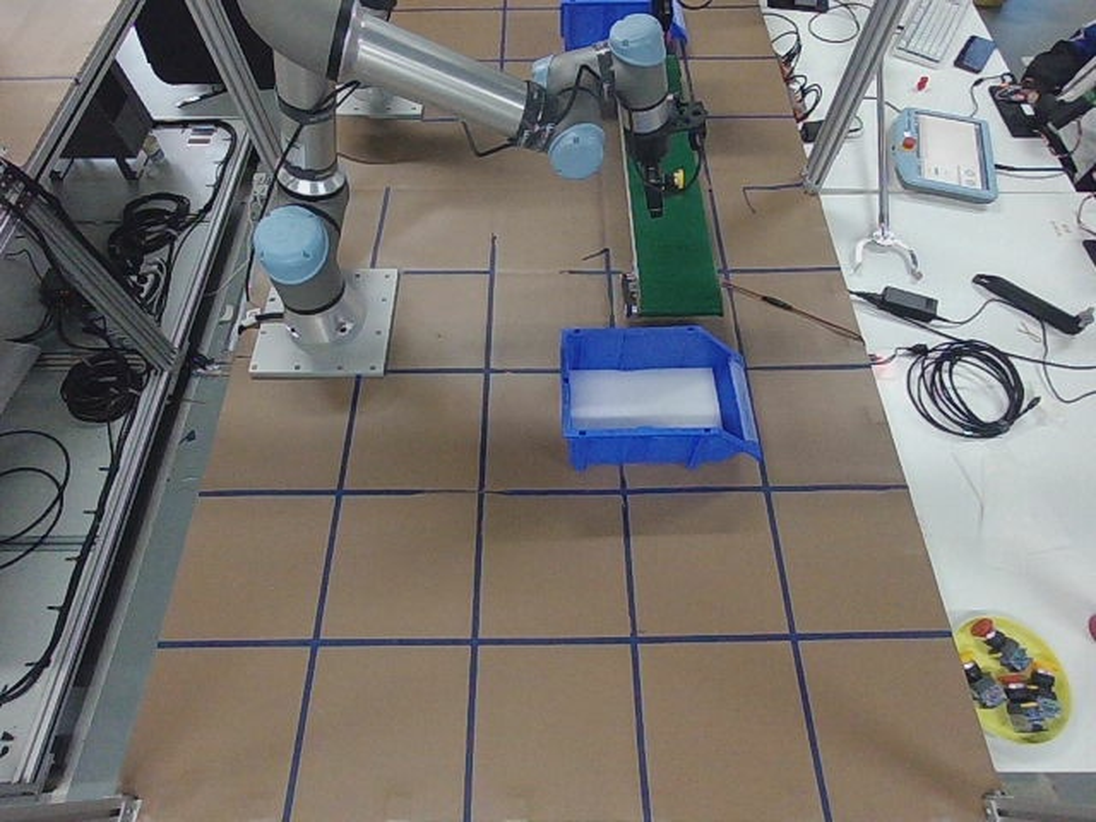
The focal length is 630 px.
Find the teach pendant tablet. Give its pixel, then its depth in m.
(949, 154), 1.526 m
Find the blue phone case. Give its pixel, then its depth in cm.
(975, 55), 182.8 cm
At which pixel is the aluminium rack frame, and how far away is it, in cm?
(120, 244), 217.0 cm
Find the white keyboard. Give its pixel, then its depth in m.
(923, 35), 1.772 m
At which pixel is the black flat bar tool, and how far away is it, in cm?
(988, 286), 135.0 cm
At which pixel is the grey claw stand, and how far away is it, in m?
(884, 237), 1.418 m
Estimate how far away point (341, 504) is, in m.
1.056
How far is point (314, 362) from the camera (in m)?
1.180
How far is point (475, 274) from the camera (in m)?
1.297
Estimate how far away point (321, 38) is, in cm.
72.2
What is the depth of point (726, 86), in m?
1.593
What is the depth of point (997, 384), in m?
1.237
